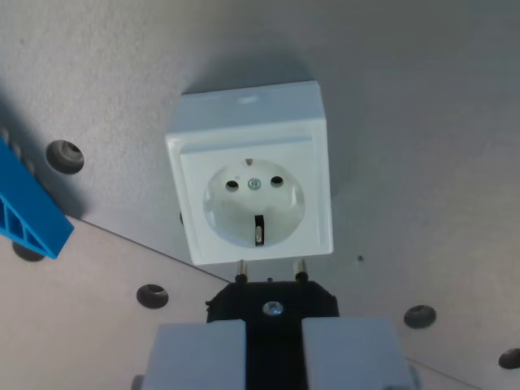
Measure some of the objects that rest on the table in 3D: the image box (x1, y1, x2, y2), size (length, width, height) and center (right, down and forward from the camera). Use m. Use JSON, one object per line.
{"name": "white power socket", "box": [166, 81, 333, 265], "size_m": [0.056, 0.055, 0.051], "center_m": [-0.002, -0.011, 0.213]}

